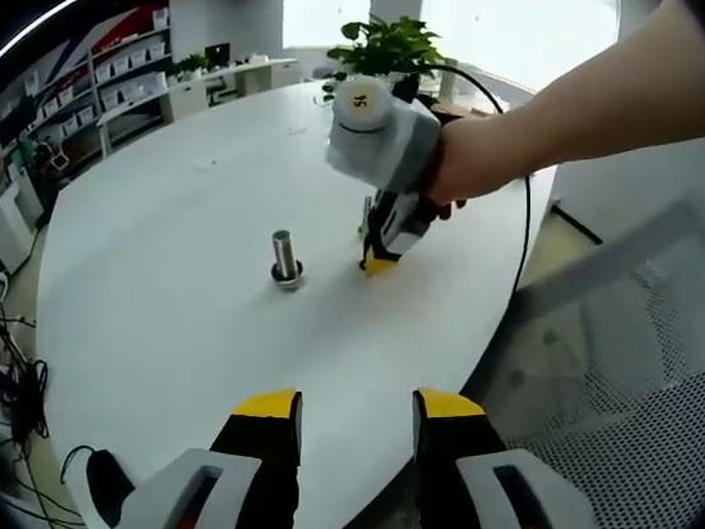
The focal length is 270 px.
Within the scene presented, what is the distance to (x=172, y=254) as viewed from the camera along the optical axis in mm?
320

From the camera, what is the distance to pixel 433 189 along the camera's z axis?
0.639 ft

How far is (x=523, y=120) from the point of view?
14.0cm

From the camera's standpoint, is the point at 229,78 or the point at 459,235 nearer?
the point at 459,235

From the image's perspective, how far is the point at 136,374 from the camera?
0.673ft

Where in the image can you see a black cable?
(527, 229)

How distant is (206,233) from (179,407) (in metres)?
0.24

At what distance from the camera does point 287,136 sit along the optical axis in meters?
0.59

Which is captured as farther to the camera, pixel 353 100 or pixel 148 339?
pixel 148 339

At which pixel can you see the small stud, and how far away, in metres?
(285,257), 0.263 metres

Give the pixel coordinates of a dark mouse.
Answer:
(105, 476)

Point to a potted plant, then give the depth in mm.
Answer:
(385, 48), 708 mm

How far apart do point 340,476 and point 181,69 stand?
3.85 meters

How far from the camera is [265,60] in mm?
2690

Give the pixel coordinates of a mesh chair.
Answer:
(645, 346)

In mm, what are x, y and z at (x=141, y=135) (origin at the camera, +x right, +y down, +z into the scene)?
(-3448, -2150, 3087)

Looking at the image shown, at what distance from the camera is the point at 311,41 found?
2.91m

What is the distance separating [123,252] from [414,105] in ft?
1.46

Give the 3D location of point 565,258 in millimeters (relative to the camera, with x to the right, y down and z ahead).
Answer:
(1583, -58, 1572)

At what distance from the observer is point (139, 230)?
0.36 m

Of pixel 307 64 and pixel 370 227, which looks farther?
pixel 307 64

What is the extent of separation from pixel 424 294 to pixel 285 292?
0.15 metres
